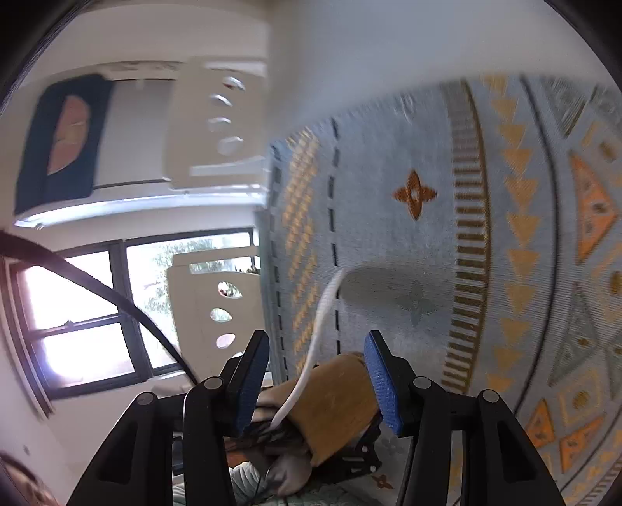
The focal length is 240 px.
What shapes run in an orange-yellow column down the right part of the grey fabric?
A row of triangles runs along the fabric there.

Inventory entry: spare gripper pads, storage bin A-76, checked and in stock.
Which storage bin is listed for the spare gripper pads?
Bin A-76

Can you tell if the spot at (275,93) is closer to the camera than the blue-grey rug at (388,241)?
Nope.

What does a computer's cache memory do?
It keeps frequently used data close to the processor so it can be reached faster.

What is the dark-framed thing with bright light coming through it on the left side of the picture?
It is a window.

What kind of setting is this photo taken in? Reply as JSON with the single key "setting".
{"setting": "indoor room"}

